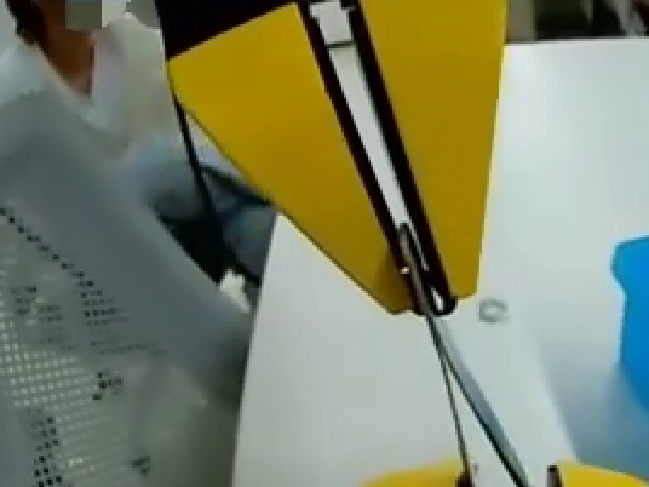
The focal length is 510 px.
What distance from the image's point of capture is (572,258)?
0.786 feet

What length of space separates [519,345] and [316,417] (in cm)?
9.1

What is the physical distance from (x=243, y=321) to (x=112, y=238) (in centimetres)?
8.2

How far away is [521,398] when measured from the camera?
180mm

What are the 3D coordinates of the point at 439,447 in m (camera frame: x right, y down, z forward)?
(0.038, 0.075, 0.174)

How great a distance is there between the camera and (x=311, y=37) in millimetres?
65

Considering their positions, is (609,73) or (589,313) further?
(609,73)

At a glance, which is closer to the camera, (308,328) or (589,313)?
(589,313)

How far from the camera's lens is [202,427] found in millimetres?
218

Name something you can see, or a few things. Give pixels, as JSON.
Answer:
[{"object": "tweezers", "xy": [485, 417]}, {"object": "small ring washer", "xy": [492, 308]}]

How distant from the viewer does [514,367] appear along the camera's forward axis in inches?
7.64

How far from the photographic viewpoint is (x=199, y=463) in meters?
0.203

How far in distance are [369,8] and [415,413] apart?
0.533 feet

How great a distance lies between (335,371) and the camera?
0.718 feet

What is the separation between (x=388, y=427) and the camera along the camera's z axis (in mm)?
188

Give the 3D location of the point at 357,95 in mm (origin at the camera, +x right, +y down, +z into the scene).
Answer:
(31, -160, 545)

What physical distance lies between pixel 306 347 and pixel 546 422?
113 mm

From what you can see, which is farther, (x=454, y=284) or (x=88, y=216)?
(x=88, y=216)
